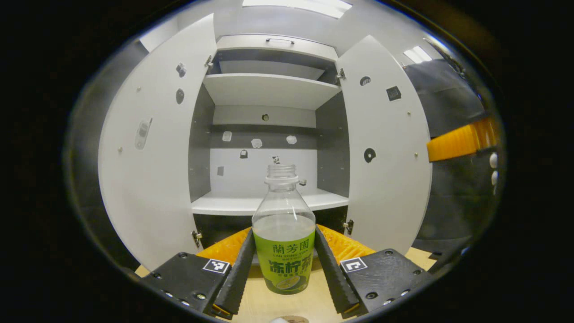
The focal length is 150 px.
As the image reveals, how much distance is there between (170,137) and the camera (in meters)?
0.201

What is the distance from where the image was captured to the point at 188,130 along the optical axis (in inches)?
11.19

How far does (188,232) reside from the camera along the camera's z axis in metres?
0.240

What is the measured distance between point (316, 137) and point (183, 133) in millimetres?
522

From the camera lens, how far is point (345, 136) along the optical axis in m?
0.418

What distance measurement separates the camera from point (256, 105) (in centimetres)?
55.7

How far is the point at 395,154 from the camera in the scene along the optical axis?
0.782 ft

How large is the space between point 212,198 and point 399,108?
0.592 metres

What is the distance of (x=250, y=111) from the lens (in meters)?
0.550

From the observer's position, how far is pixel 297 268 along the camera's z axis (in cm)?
9.9

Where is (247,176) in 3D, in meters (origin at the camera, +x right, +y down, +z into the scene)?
(-0.152, 0.054, 0.549)

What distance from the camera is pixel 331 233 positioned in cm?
11.5

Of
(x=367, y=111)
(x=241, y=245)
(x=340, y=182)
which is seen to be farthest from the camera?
(x=340, y=182)

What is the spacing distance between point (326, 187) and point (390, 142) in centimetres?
34.1

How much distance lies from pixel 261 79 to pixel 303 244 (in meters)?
0.463

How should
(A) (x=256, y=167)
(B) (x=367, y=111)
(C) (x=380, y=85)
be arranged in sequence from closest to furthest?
(C) (x=380, y=85) → (B) (x=367, y=111) → (A) (x=256, y=167)

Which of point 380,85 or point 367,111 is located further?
point 367,111

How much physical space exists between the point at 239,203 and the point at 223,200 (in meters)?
0.056

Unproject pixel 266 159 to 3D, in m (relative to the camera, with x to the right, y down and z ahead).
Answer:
(-0.080, -0.021, 0.569)

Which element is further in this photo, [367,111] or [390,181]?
[367,111]

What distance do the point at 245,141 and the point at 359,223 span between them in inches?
20.05

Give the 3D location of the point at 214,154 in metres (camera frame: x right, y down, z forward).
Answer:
(-0.281, -0.044, 0.512)

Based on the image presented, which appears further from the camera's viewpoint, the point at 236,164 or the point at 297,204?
the point at 236,164
